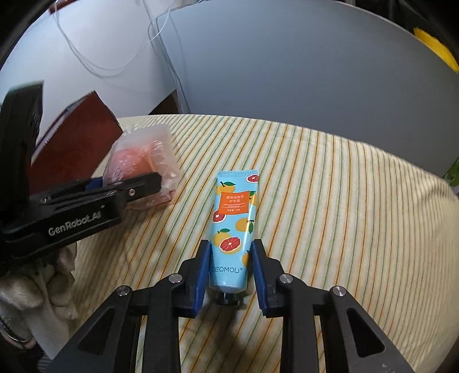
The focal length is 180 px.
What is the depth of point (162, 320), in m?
0.050
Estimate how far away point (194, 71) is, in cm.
46.9
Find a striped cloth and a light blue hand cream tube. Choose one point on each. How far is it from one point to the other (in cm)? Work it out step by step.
Striped cloth: at (330, 215), depth ~ 12.1 cm
Light blue hand cream tube: at (234, 227), depth ~ 11.7 cm
Difference in the image plane ~ 7.5 cm
Depth difference = 12.1 - 11.7 = 0.4 cm
Total distance = sqrt(difference in the image plane**2 + depth difference**2) = sqrt(7.5**2 + 0.4**2) = 7.5 cm
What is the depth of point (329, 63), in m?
0.290
